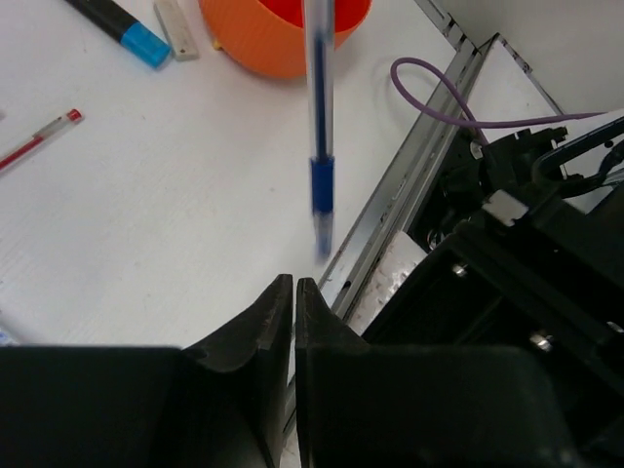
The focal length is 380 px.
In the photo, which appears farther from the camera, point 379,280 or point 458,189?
point 458,189

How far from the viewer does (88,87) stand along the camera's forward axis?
1.012ft

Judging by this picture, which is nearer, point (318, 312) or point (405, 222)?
point (318, 312)

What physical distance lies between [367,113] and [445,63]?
0.18 meters

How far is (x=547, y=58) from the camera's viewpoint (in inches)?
24.28

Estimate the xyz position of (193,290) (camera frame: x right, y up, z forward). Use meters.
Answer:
(-0.097, -0.043, 0.323)

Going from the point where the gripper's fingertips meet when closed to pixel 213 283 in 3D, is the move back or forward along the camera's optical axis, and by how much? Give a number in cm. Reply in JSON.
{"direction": "forward", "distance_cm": 18.2}

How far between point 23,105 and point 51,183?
0.205 ft

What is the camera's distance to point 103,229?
0.975ft

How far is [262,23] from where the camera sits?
0.996 feet

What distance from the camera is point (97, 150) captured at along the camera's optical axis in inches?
11.96

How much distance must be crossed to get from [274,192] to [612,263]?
0.31 m

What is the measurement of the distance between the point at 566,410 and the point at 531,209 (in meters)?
0.05

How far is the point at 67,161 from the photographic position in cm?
29.3

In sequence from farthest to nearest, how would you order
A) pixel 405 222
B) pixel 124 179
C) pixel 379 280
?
pixel 405 222
pixel 379 280
pixel 124 179

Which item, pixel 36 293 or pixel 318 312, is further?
pixel 36 293

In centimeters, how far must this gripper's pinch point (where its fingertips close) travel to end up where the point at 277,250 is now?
21.8

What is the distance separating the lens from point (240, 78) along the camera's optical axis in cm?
37.6

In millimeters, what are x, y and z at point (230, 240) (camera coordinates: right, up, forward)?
(-70, 0, 345)

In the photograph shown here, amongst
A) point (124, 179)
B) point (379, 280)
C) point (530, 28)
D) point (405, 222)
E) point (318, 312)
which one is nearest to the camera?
point (318, 312)

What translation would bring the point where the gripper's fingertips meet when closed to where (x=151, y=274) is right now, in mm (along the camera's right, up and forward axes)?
(-122, -11, 159)

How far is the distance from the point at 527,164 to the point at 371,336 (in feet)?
1.06

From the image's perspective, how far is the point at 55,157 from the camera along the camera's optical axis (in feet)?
0.95

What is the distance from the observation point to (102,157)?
0.30 metres

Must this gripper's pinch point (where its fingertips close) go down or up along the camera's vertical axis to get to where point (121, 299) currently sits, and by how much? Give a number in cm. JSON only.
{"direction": "down", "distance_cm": 3.0}

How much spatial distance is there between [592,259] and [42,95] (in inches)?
14.16

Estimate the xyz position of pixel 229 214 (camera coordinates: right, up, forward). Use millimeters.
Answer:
(-72, 23, 349)
